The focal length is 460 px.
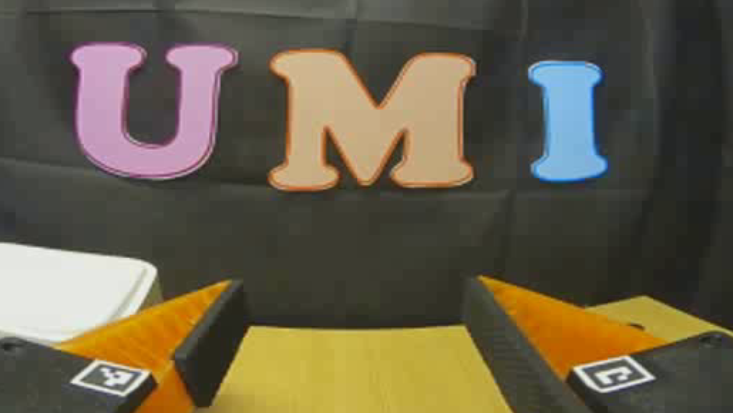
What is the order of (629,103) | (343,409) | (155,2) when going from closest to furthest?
(343,409)
(155,2)
(629,103)

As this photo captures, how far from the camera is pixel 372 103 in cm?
69.7

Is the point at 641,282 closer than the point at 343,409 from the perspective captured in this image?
No

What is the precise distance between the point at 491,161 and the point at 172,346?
0.682 meters

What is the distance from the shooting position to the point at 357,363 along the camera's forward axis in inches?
27.62

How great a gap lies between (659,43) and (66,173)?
3.899 feet

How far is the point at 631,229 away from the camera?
78.9 cm

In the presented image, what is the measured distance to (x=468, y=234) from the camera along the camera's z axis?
2.495 feet

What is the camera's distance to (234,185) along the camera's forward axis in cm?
71.5

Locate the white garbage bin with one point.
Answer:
[24, 294]

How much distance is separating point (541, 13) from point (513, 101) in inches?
7.80

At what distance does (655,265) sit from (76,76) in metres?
1.220

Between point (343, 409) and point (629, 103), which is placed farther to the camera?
point (629, 103)

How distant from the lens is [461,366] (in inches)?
26.92

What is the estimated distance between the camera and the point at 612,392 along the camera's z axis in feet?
0.266

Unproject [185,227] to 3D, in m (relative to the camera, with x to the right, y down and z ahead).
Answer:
(-0.305, 0.052, 0.727)

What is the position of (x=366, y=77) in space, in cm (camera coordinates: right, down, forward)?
(0.0, -23.3, 69.2)

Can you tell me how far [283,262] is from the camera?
0.753 m
